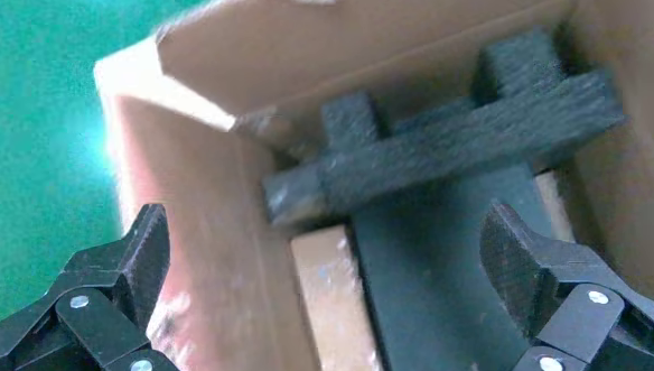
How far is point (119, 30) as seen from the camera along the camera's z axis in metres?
0.448

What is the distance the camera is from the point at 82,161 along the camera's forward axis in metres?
0.450

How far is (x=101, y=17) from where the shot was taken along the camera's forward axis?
45.3 centimetres

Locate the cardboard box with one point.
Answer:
[338, 320]

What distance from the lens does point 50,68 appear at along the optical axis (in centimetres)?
45.9

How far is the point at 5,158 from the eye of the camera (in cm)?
46.4

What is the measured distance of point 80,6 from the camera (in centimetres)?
45.7

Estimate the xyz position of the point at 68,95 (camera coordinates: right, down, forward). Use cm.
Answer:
(-25.0, -8.7, 45.5)

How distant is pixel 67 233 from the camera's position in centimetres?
44.9

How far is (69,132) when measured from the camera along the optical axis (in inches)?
17.84

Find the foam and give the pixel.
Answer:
(444, 146)
